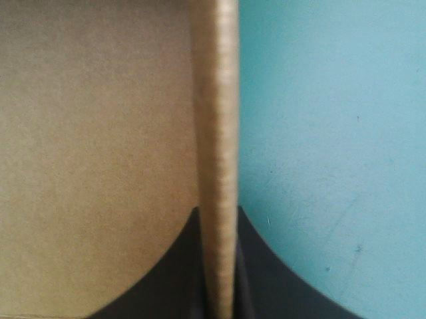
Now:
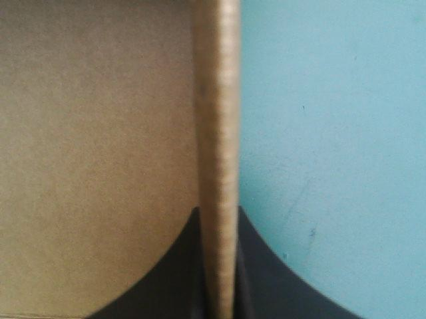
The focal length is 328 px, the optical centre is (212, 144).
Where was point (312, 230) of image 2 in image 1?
[359, 246]
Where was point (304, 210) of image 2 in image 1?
[351, 224]
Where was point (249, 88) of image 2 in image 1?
[301, 93]
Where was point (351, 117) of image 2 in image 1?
[410, 131]
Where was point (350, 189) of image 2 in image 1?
[404, 207]
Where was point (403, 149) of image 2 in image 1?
out of view
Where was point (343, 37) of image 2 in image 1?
[406, 46]
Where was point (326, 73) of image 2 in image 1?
[385, 82]
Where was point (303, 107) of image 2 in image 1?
[358, 116]
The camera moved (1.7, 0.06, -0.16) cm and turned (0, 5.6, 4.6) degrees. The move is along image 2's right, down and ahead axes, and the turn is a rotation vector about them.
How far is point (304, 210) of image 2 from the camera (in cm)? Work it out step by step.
In image 1: (351, 224)
Lens distortion: small
Without the rotation = (351, 224) rotated by (0, -5.6, -4.6) degrees = (320, 211)
Shift in x = 320 - 304 = 16 px
Pixels from centre = 320 - 212 = 108 px
Depth = (focal length * move right - pixels from centre * move ahead) / shift = (328 * 1.7 - 108 * (-0.16)) / 16 = (557.6 - (-17.28)) / 16 = 574.88 / 16 = 35.9 cm
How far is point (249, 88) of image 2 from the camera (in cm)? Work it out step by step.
In image 1: (301, 93)
Lens distortion: small
Without the rotation = (301, 93) rotated by (0, -5.6, -4.6) degrees = (263, 88)
Shift in x = 263 - 249 = 14 px
Pixels from centre = 263 - 212 = 51 px
Depth = (focal length * move right - pixels from centre * move ahead) / shift = (328 * 1.7 - 51 * (-0.16)) / 14 = (557.6 - (-8.16)) / 14 = 565.76 / 14 = 40.4 cm
